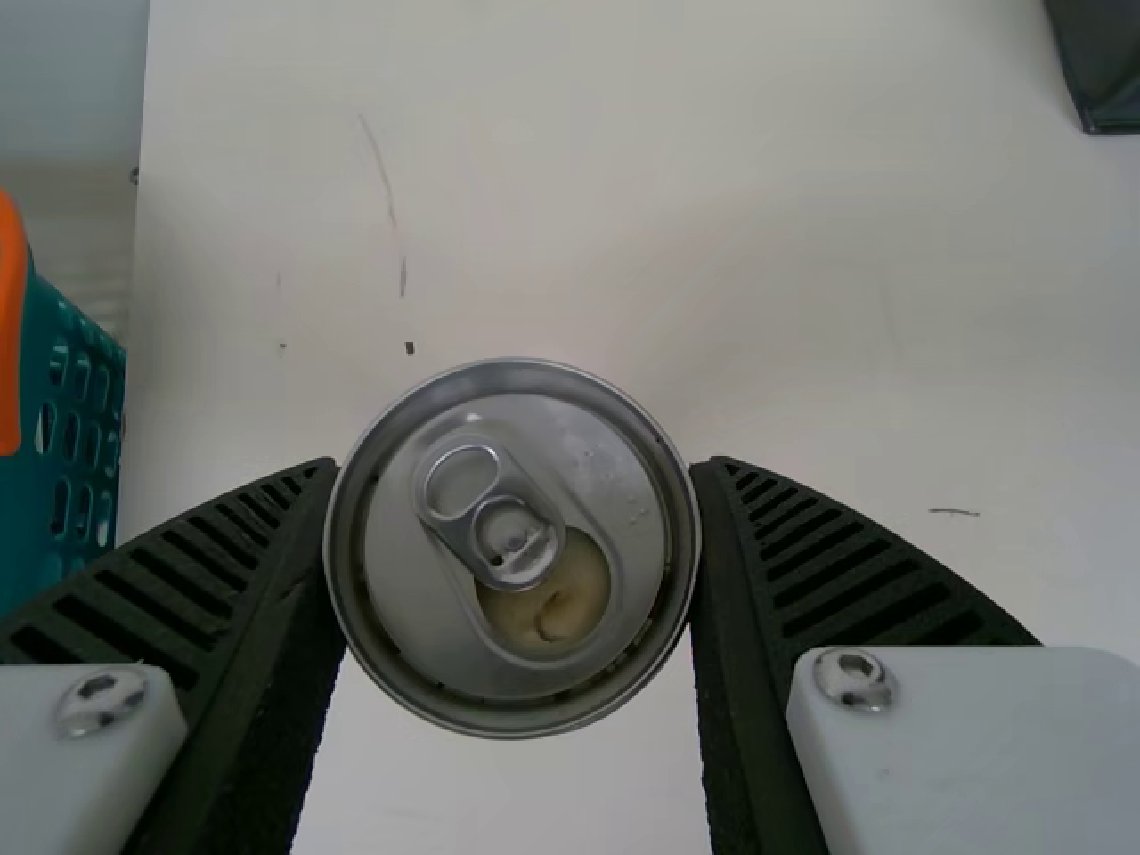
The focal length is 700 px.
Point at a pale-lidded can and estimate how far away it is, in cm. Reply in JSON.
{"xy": [512, 526], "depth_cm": 10.1}
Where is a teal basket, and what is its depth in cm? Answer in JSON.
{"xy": [65, 364], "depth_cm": 29.4}
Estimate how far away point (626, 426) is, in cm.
11.1
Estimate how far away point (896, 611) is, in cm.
8.3
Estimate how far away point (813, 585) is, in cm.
9.0
